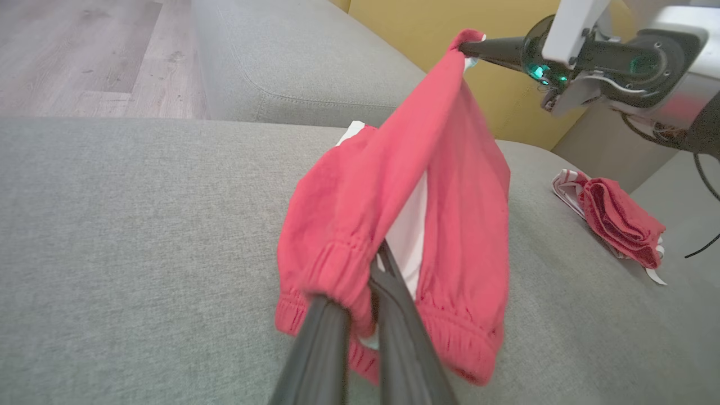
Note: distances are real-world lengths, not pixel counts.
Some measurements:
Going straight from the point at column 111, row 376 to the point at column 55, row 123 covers 24 cm.
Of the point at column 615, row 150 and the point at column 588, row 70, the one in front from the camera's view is the point at column 588, row 70.
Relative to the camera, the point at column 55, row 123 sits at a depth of 22 cm.
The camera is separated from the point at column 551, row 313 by 22 cm.
